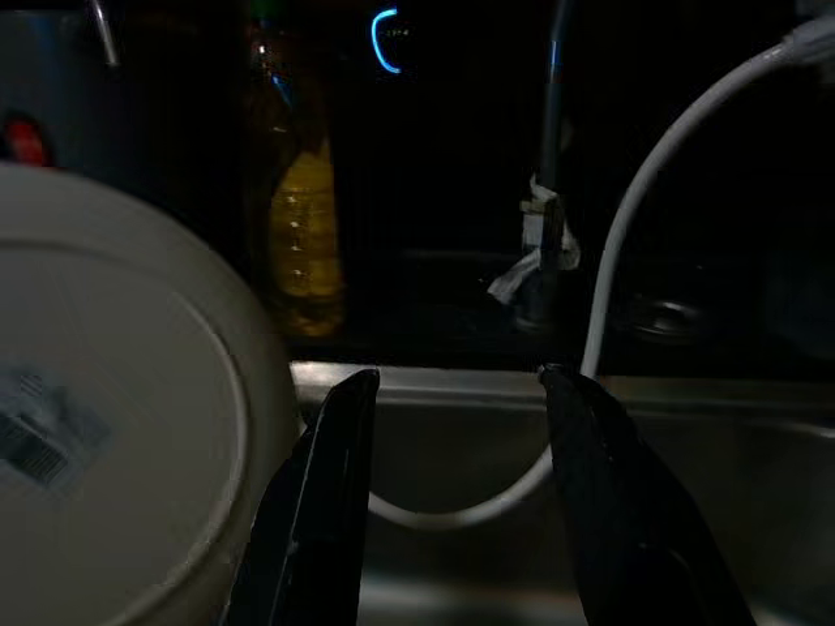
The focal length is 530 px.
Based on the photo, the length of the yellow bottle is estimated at 15.0 centimeters.
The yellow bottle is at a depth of 43.8 centimeters.
